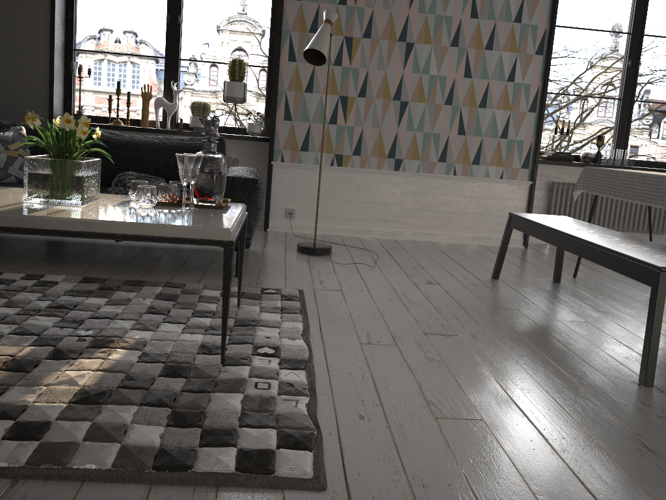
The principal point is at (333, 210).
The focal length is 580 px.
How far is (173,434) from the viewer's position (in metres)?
1.56

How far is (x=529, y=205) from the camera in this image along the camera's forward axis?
5.09 meters

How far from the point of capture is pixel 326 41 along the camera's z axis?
150 inches

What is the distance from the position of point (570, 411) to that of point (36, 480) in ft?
5.28

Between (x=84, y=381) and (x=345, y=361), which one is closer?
(x=84, y=381)

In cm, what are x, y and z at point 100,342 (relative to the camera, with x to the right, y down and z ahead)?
(-86, 49, 214)

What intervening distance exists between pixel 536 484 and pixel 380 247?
3.13 meters

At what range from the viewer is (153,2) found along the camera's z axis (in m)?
33.8

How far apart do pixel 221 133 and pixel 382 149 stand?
1.38 meters

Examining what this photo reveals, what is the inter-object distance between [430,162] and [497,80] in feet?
2.95

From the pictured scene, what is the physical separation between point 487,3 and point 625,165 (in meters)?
1.92

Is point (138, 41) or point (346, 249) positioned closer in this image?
point (346, 249)

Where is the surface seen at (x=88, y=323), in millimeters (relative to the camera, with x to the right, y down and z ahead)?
(-996, 462, 2348)

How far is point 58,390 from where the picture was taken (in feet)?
5.73

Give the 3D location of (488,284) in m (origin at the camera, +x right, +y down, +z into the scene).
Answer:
(0.99, 0.47, 3.64)

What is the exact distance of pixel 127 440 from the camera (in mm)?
1500

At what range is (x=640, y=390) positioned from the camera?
85.1 inches

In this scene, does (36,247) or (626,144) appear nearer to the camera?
(36,247)

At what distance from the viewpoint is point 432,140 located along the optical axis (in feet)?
16.3

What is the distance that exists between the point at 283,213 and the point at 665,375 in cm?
323

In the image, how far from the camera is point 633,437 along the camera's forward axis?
5.89ft

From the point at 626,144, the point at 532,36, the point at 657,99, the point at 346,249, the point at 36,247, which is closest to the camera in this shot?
the point at 36,247

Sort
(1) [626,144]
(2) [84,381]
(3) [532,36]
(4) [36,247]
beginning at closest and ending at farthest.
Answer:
(2) [84,381] < (4) [36,247] < (3) [532,36] < (1) [626,144]
